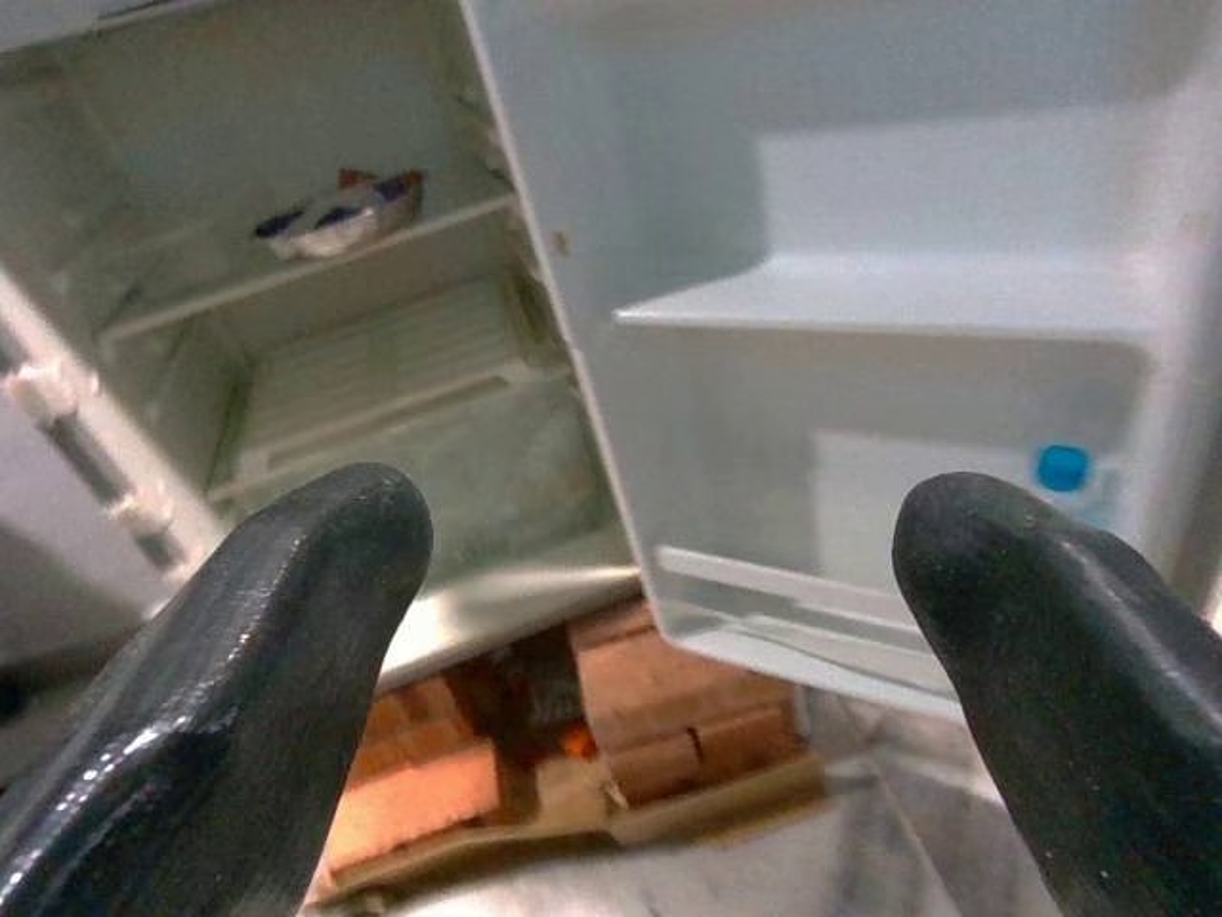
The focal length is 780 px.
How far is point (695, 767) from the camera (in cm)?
83.2
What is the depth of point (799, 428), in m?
0.571
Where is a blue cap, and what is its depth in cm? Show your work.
Pixel: (1062, 469)
Edges: (1060, 492), (1066, 445)
Span in the image = √((1066 - 1060)² + (492 - 445)²) = 47 px
Physical span ≈ 3.0 cm
Distance from the camera = focal length · physical span / span in the image = 780 · 3.0 / 47 = 49.8 cm
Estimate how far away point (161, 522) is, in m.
0.680
